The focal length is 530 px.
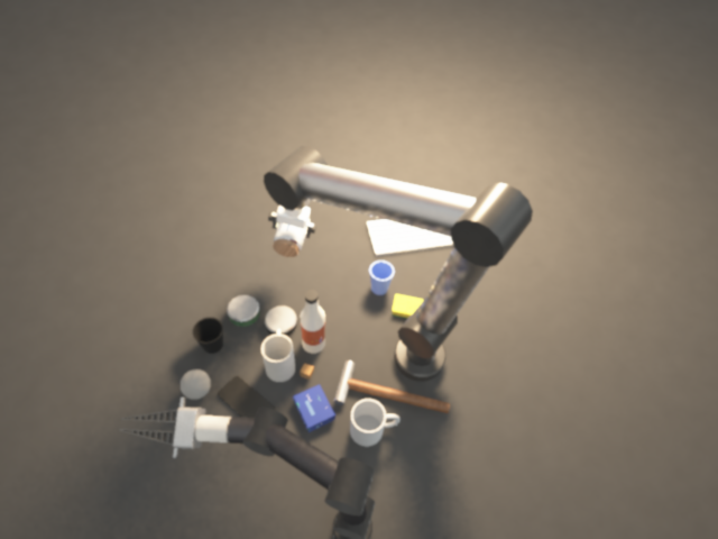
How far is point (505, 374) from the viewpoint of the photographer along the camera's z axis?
1396mm

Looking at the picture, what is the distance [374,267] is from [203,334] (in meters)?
0.493

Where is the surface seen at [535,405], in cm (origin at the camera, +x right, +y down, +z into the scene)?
(44.7, 34.5, 134.7)

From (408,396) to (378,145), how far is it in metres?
0.970

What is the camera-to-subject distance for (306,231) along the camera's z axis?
136.7cm

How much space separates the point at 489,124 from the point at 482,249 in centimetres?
126.3

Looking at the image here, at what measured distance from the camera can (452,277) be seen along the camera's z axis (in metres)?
1.033

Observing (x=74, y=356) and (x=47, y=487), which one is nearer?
(x=47, y=487)

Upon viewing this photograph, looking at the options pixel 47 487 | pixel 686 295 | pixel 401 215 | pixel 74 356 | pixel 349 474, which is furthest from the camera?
pixel 686 295

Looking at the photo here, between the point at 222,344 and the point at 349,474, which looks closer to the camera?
the point at 349,474

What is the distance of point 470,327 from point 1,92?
1.922 m

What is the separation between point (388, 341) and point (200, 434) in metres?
0.576

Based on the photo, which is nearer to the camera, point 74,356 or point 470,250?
point 470,250

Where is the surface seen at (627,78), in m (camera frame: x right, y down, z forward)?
(1.133, -0.807, 2.245)

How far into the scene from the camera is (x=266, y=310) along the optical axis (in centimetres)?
148.1

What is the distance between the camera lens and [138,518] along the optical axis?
45.35 inches

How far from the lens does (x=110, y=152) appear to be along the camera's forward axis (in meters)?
1.835

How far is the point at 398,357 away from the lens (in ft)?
4.502

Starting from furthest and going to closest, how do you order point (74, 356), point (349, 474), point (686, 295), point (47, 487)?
point (686, 295) → point (74, 356) → point (47, 487) → point (349, 474)

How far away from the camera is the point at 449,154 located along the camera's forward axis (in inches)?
75.02

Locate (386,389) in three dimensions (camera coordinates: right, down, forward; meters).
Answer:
(0.069, 0.298, 1.330)

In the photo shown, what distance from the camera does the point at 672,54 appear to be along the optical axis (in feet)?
7.784

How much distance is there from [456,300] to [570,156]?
112.0cm
